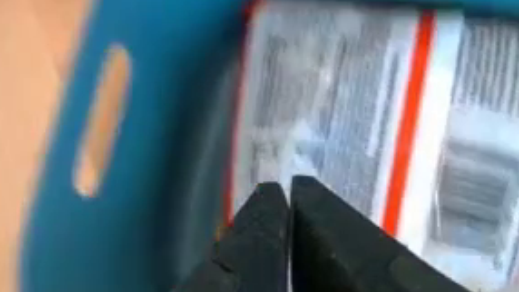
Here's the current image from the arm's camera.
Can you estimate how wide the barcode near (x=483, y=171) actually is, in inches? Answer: 0.9
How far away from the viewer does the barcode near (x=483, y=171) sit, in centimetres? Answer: 16.9
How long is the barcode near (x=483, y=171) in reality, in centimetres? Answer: 3.1
